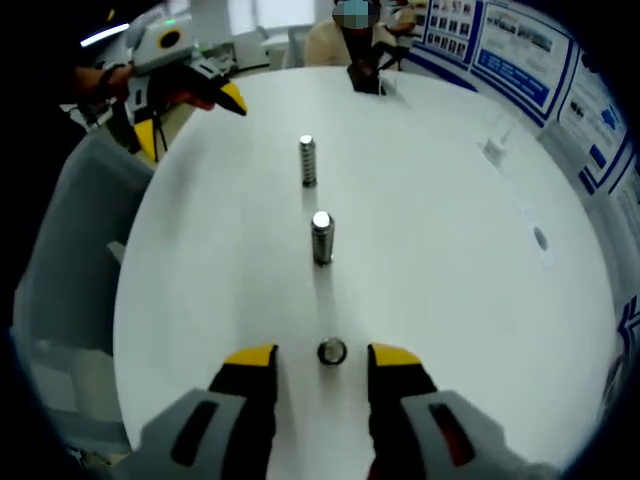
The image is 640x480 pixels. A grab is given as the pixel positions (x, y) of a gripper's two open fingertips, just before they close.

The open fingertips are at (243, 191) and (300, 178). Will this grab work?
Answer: No

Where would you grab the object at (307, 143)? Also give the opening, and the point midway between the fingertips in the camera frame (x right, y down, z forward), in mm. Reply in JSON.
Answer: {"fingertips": [[297, 175], [318, 154]], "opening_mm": 39, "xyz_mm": [-15, -83, 196]}

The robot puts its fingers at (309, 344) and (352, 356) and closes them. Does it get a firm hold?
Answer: Yes

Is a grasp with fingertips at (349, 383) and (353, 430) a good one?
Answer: No

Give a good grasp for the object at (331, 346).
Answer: [[320, 376], [339, 325]]

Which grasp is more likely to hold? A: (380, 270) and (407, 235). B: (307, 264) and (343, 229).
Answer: B

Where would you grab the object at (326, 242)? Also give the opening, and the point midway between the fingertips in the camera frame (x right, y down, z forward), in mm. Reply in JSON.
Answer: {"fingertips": [[298, 244], [348, 244]], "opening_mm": 37, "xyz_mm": [0, -3, 155]}

